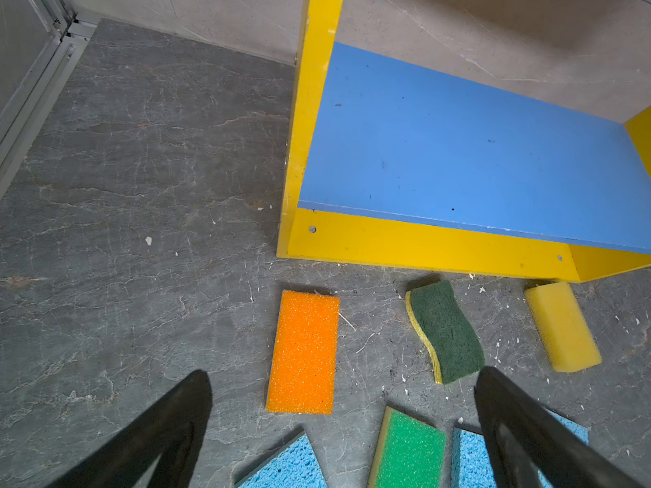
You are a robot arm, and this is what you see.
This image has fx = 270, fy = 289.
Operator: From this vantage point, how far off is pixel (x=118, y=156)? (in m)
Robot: 0.362 metres
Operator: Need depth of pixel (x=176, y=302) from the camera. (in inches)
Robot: 12.5 inches
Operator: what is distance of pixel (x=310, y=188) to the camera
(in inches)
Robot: 9.2 inches
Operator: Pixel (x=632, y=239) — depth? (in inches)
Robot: 11.7 inches
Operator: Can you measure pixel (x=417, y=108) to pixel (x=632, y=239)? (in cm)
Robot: 29.4 centimetres
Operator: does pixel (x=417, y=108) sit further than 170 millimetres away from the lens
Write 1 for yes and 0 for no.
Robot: 1
